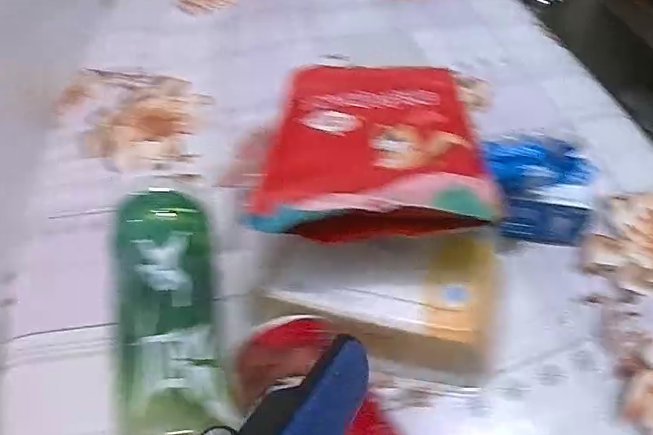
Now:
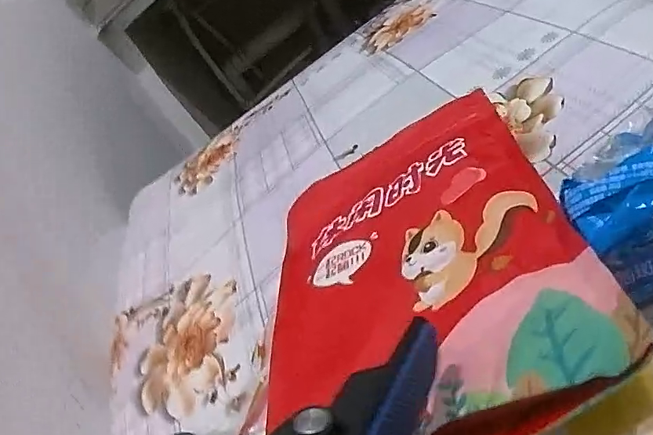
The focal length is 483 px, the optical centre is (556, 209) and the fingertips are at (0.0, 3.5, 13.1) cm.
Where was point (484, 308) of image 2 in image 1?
[421, 178]
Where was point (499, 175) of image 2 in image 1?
[449, 123]
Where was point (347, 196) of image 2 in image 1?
[342, 85]
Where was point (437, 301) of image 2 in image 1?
[393, 166]
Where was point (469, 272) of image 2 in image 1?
[419, 161]
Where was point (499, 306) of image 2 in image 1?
[431, 180]
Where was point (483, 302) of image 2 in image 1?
[422, 175]
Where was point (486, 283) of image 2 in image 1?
[427, 168]
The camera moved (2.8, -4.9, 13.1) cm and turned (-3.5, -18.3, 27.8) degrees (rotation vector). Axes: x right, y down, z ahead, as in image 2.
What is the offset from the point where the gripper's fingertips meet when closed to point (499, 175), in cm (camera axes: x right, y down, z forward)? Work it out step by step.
Same point in image 1: (449, 123)
Lens distortion: small
Corrected for the turn = (449, 123) rotated by (3.5, 18.3, -27.8) degrees = (565, 119)
Parallax in x = 565 - 499 = 66 px
Pixels from centre = 565 - 556 = 9 px
Depth = (focal length * move right - pixels from centre * move ahead) / parallax = (483 * 2.8 - 9 * 13.1) / 66 = (1352.4 - 117.9) / 66 = 1234.5 / 66 = 18.7 cm
Right of the camera = (x - centre x) * depth / focal length = (499 - 556) * 18.7 / 483 = -2.2 cm
Down from the camera = (y - centre y) * depth / focal length = (175 - 209) * 18.7 / 483 = -1.3 cm
Offset = (right, down, depth) - fingertips = (-2.2, -1.3, 18.7) - (0.0, 3.5, 13.1) = (-2.2, -4.8, 5.6) cm
Is that point where the fingertips would close? no
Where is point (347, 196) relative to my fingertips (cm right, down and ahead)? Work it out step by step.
Same point in image 1: (342, 85)
Lens distortion: too large to triangulate
Depth by eye: about 23.9 cm
Right of the camera: about -11.1 cm
Down from the camera: about -0.7 cm
Offset = (right, down, depth) - fingertips = (-11.1, -0.7, 23.9) - (0.0, 3.5, 13.1) = (-11.1, -4.2, 10.8) cm
Is that point where the fingertips would close? no
